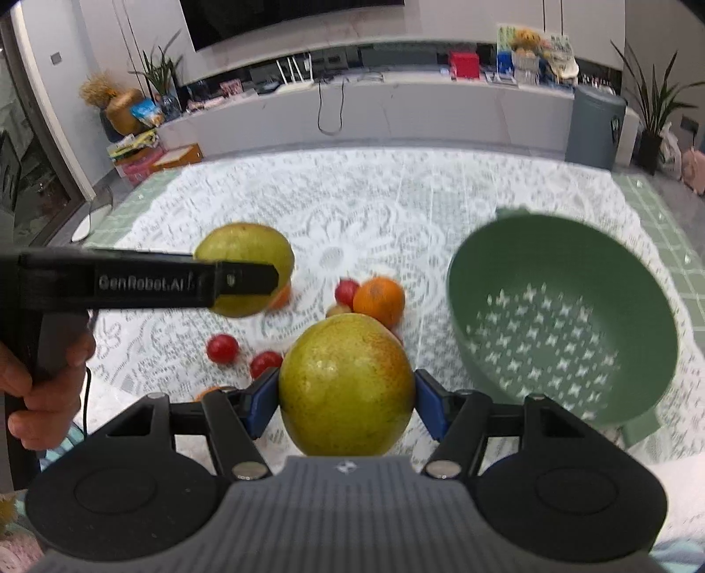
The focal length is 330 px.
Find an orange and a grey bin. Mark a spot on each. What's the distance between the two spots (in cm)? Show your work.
Orange: at (380, 299), depth ≈ 27.5 cm
Grey bin: at (598, 112), depth ≈ 88.3 cm
Difference in the image plane ≈ 123.8 cm
Depth difference = 88.3 − 27.5 = 60.8 cm
Distance = √(difference in the image plane² + depth difference²) = √(123.8² + 60.8²) = 137.9 cm
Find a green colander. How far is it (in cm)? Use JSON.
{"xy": [556, 313], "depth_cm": 27.9}
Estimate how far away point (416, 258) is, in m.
0.358
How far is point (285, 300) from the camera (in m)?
0.336
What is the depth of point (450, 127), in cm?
137.8
